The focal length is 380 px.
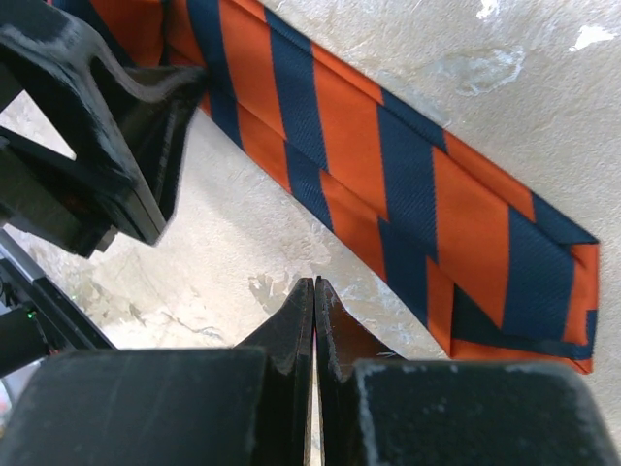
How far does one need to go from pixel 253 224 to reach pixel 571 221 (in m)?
0.144

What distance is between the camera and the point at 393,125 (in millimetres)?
142

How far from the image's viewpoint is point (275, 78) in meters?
0.160

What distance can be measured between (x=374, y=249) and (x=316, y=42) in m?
0.088

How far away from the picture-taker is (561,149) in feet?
0.391

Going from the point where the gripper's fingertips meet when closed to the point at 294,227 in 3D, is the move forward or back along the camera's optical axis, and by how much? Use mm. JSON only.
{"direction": "forward", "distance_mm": 42}

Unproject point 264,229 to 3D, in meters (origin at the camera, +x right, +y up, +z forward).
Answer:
(-0.029, 0.005, 0.203)

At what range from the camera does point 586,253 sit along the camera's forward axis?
122mm

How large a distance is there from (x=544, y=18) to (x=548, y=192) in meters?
0.052

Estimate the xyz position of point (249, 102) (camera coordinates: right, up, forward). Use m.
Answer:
(-0.031, 0.061, 0.171)

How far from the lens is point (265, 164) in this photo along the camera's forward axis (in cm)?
18.2

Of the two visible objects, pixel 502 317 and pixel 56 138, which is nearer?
pixel 502 317

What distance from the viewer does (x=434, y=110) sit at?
0.449 ft

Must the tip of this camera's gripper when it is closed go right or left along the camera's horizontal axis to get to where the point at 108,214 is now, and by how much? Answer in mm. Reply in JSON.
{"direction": "left", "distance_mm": 75}

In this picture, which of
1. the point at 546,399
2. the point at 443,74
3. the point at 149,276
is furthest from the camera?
the point at 149,276

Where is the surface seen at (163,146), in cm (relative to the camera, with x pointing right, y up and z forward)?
(-6.2, 3.7, 15.2)

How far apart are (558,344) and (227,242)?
6.62 inches

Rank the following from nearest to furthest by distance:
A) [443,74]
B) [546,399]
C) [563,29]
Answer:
[546,399]
[563,29]
[443,74]

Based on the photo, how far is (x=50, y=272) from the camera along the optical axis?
399mm

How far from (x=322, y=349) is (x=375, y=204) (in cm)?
8.5

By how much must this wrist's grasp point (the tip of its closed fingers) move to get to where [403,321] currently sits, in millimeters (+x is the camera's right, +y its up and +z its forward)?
(40, -20, 24)

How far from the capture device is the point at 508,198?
0.129m

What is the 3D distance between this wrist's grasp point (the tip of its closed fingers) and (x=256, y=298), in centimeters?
8.5

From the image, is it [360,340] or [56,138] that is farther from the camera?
[56,138]

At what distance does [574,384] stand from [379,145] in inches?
4.86

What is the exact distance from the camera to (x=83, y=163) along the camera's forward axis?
0.384 ft

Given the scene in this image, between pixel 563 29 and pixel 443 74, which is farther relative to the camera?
pixel 443 74
